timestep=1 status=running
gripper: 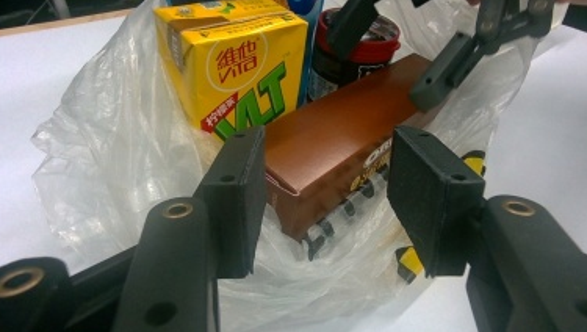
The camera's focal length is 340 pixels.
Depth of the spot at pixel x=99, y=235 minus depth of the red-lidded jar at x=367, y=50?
-6.1 cm

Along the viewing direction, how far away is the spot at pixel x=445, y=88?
17.3 cm

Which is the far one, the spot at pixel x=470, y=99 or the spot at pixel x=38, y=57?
The spot at pixel x=38, y=57

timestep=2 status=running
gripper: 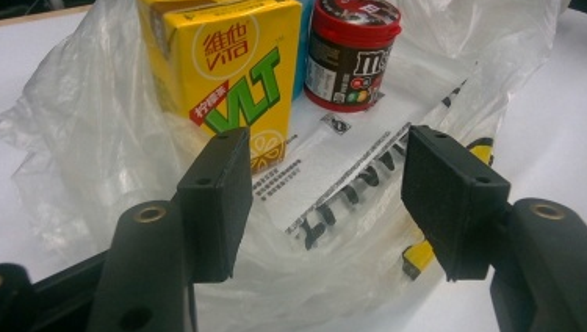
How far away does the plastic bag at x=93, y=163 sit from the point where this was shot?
11.7 cm

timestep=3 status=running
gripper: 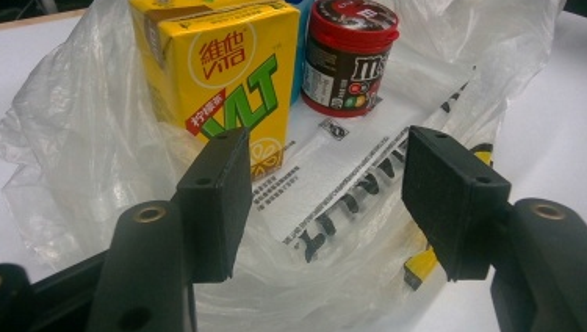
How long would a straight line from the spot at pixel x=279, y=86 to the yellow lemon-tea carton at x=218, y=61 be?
4.3 cm

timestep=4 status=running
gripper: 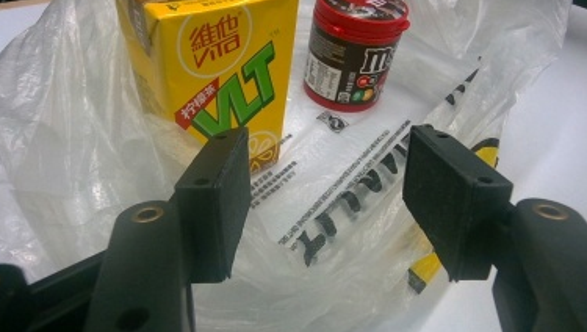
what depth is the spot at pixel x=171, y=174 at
12.8 cm

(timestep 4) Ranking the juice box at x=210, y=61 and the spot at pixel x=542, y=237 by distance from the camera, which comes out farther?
The juice box at x=210, y=61

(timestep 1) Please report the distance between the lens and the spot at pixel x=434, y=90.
17.1 cm

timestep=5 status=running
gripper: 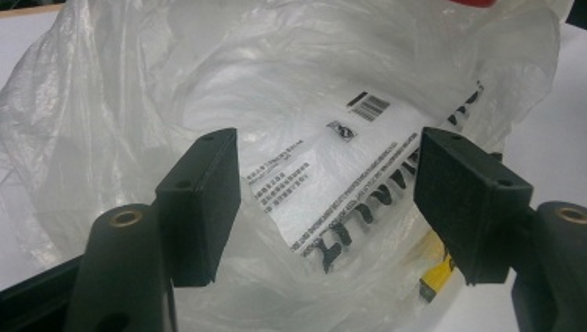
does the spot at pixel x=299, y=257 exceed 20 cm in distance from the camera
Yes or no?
No

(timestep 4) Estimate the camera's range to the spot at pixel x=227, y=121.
16.6 cm

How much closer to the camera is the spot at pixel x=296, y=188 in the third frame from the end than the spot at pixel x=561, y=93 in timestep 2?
11.7 cm

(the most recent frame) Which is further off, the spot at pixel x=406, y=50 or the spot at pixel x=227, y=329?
The spot at pixel x=406, y=50

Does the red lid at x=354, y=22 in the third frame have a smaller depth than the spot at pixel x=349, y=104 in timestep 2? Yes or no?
Yes

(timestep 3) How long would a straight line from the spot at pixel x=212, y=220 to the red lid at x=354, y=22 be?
19.7 cm

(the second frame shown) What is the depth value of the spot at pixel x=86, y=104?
12.3 cm

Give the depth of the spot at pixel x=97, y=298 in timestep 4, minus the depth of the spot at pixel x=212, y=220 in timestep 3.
-2.5 cm

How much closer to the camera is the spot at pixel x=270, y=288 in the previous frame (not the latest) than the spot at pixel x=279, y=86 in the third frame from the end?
6.5 cm

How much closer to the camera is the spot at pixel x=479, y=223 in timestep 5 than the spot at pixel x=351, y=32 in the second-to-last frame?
14.1 cm

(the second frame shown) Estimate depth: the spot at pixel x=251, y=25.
15.0 cm

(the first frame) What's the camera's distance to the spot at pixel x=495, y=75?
22.5 cm

